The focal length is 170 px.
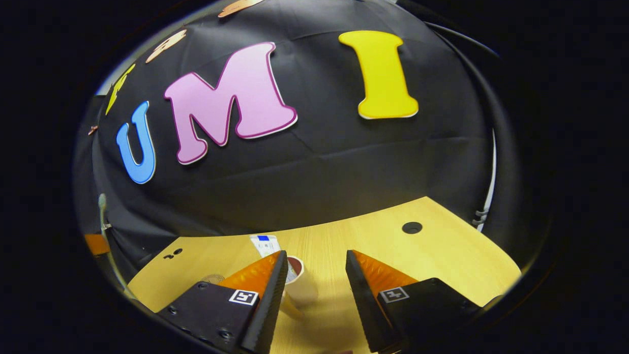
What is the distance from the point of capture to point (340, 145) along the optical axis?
39.0cm

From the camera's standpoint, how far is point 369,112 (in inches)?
13.88

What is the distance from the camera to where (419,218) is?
1.185 ft

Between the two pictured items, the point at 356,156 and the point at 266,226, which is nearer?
the point at 356,156

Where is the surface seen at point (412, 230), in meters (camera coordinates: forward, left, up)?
(0.329, -0.239, -0.146)

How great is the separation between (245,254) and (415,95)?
2.296 ft

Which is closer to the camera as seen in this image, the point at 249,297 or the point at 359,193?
the point at 249,297

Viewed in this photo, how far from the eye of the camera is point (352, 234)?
0.397m

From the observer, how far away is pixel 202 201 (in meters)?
0.458

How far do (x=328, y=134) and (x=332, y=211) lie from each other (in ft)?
0.829

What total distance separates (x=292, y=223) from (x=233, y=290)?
0.444 meters

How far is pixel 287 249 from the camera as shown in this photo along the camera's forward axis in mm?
405

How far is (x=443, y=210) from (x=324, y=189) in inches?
13.99

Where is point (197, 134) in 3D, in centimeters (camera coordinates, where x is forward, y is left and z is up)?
(34.9, 31.9, 13.5)

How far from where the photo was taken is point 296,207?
1.535ft

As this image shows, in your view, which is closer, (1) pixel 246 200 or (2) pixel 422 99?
(2) pixel 422 99

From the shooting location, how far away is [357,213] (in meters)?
0.478
